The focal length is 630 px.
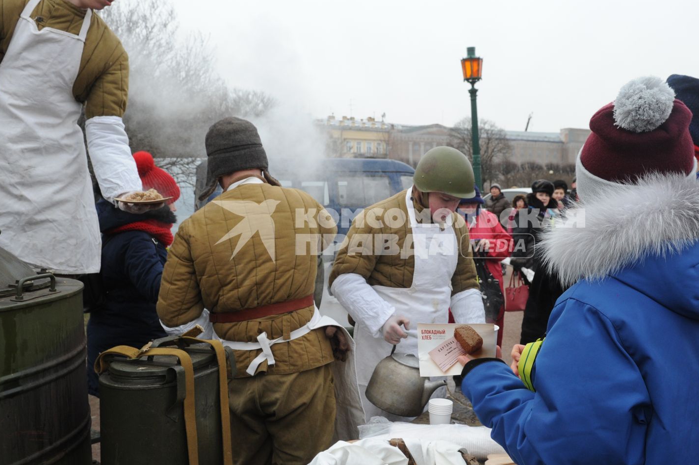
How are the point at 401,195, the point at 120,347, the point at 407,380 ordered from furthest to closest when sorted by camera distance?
1. the point at 401,195
2. the point at 407,380
3. the point at 120,347

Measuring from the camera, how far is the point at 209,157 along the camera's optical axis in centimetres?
310

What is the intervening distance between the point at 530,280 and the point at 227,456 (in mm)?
3690

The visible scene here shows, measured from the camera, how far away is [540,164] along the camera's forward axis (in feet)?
191

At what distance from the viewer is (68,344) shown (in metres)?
2.07

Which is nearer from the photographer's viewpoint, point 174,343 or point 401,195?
point 174,343

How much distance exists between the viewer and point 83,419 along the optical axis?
2.24 meters

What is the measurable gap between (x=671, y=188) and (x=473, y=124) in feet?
36.2

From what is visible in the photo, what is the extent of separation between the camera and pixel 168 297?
9.42 ft

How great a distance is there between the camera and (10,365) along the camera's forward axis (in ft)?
5.91

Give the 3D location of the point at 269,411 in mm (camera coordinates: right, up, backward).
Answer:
(-368, -825, -2946)

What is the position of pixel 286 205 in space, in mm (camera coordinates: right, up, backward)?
(-291, 125, -2978)

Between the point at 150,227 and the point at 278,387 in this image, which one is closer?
the point at 278,387

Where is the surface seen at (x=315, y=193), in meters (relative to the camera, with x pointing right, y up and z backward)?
(-0.59, 0.67, -11.02)

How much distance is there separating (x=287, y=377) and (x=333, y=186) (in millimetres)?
8323

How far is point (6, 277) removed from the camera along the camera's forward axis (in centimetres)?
194

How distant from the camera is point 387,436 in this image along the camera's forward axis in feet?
8.58

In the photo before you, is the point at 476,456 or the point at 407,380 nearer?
the point at 476,456

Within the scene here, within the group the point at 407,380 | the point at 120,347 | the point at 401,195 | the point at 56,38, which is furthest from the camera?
the point at 401,195

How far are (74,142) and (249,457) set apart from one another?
1.64 m

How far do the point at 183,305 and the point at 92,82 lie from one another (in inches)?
41.1

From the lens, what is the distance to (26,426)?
6.23ft

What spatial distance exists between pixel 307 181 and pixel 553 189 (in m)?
4.21
